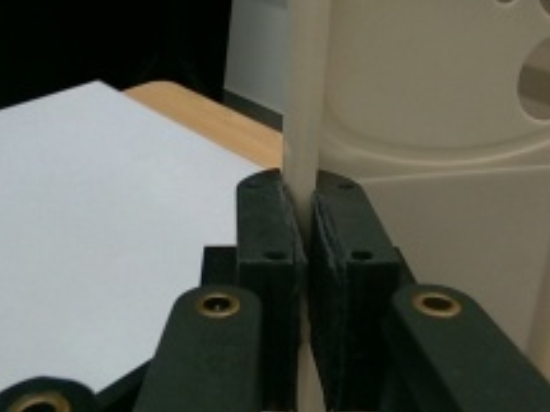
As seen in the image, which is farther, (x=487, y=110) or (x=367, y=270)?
(x=487, y=110)

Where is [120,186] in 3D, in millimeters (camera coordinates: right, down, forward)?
(-129, -16, 458)

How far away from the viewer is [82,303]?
347 mm

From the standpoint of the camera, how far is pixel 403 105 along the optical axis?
138mm

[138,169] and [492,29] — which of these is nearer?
[492,29]

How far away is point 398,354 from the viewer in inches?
2.74

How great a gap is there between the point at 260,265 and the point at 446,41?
0.287 feet

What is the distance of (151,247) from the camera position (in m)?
0.398

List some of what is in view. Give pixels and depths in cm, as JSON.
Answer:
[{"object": "cream phone case", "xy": [474, 118], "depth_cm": 14.5}]

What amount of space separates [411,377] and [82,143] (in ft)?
1.605

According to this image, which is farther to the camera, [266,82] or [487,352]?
[266,82]

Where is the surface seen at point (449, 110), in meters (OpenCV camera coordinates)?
(0.045, -0.025, 0.143)

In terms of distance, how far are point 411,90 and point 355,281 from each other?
7.6 centimetres

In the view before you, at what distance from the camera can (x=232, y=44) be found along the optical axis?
180.7cm

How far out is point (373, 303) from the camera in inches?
3.05

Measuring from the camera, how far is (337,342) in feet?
0.259

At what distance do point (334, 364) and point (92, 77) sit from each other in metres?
1.591

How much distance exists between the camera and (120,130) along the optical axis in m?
0.536
